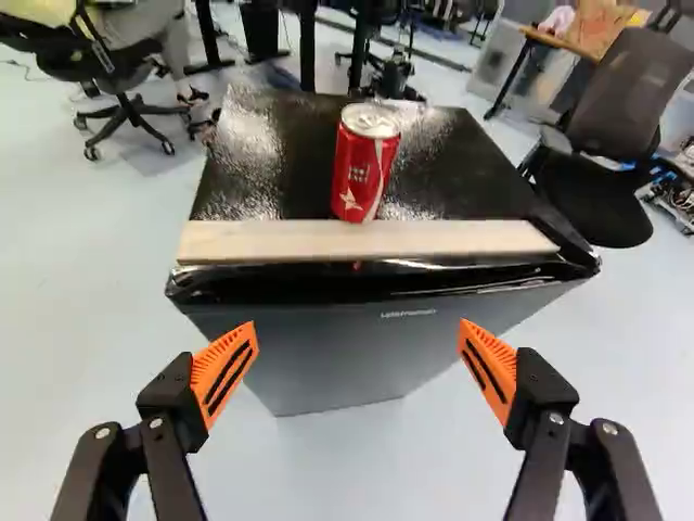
<question>From where the camera stands, is the black fridge at [337, 342] or the point at [509, 116] closer?</question>
<answer>The black fridge at [337, 342] sits closer.</answer>
<question>Find the distance between the red can at [363, 175] and the camera. [inches]</question>
<answer>That's 9.7 in.</answer>
<question>Is the pale strip at [466, 240] less than 5 in from the camera? (Y/N)</question>
<answer>N</answer>
<question>Is the point at [640, 99] at less than 90 in from the camera? (Y/N)</question>
<answer>Y</answer>
<question>Which is the closer of the two, the point at [550, 27] or the point at [213, 464]?</question>
<answer>It looks like the point at [213, 464] is nearer.</answer>
